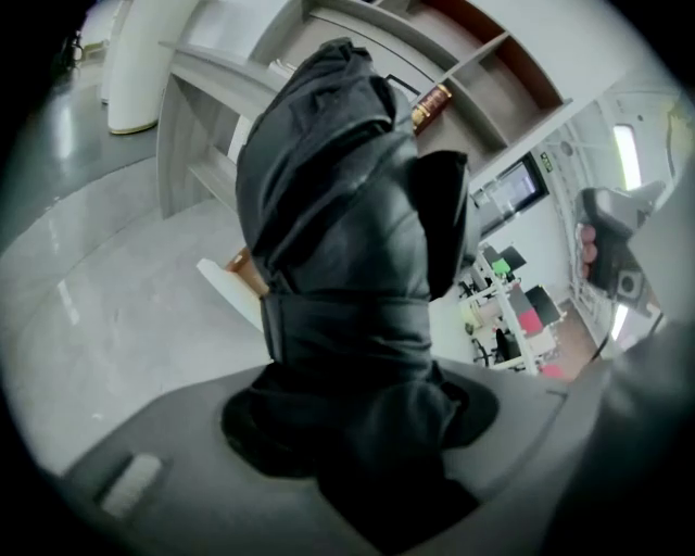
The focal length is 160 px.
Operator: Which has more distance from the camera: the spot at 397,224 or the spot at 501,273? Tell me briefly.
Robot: Probably the spot at 501,273.
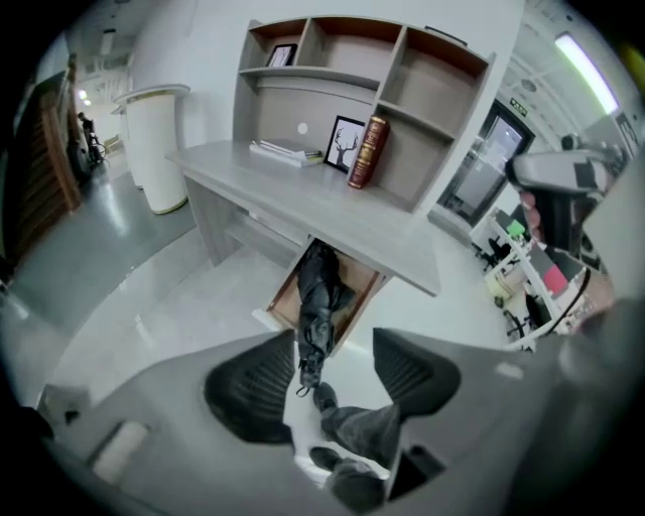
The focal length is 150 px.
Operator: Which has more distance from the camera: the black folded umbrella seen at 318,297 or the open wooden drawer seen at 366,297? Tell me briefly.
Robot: Probably the open wooden drawer.
